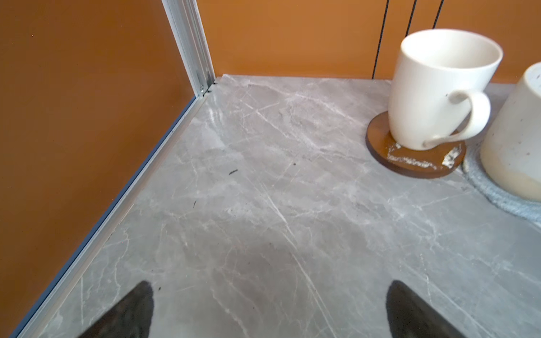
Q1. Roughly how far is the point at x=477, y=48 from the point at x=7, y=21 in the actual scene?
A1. The distance is about 42.7 centimetres.

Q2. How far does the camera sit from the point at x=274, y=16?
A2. I'd estimate 40.8 centimetres.

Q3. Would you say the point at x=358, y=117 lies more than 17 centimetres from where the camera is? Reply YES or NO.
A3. YES

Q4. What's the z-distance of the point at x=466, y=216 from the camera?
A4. Its depth is about 24.0 centimetres.

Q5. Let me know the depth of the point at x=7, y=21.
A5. Estimated at 19.9 centimetres.

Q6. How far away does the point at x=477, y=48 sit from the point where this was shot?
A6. 23.0 centimetres, roughly.

